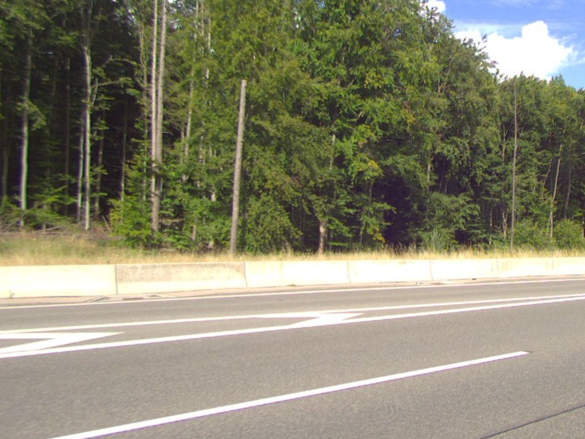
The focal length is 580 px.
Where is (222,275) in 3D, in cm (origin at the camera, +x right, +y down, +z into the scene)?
(-195, 157, 1715)

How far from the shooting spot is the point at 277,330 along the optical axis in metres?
9.56

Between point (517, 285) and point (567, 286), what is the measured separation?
165cm

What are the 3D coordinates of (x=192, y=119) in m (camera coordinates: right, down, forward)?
(-6.28, -6.24, 39.33)

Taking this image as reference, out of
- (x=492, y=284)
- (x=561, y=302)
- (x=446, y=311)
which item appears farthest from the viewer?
(x=492, y=284)

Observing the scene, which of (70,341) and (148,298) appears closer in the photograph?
(70,341)

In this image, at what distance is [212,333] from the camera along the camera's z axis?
9.35 meters

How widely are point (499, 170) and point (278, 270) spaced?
58.9 meters

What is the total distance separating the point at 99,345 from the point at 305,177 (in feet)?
109

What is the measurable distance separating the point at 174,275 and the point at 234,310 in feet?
15.6

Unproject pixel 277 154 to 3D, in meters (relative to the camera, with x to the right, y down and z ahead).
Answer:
(-0.84, -4.16, 39.34)

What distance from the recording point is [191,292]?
16.2m

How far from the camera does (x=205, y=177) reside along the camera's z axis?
1479 inches

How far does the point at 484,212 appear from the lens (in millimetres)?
76893

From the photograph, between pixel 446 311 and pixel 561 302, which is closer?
pixel 446 311

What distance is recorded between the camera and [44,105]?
55.9m

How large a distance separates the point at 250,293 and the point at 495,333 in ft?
28.2

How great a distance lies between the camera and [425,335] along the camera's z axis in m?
8.77

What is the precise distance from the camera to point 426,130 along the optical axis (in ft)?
194

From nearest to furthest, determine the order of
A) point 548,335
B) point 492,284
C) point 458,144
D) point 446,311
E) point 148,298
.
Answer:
point 548,335 < point 446,311 < point 148,298 < point 492,284 < point 458,144

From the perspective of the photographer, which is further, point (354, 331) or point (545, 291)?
point (545, 291)

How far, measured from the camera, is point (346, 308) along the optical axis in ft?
41.1

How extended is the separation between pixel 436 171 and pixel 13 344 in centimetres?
5546
